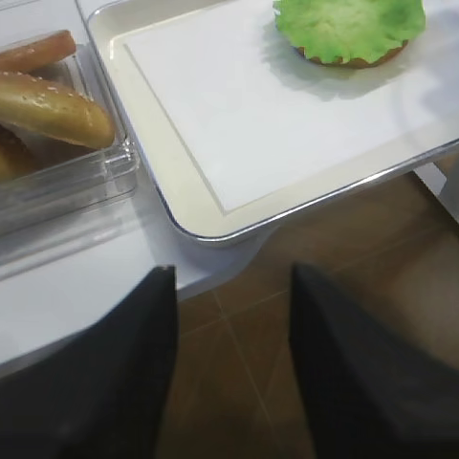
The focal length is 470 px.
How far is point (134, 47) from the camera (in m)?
0.38
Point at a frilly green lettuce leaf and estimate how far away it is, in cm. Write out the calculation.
Position in the image: (346, 31)
Endpoints: (280, 31), (423, 31)
Size in pixels = 423 - 280 = 143 px
Real size ≈ 10.3 cm
Distance from the camera = focal length · real size / size in pixels = 470 · 10.3 / 143 = 33.9 cm
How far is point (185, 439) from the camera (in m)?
0.99
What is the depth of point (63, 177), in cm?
27.0
